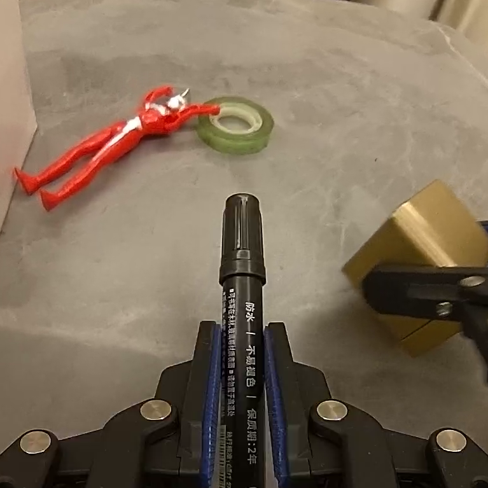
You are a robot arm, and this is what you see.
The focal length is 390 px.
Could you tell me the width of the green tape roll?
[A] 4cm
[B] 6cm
A
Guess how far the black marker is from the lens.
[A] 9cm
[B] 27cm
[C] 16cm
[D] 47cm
A
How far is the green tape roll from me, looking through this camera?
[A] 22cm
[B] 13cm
A
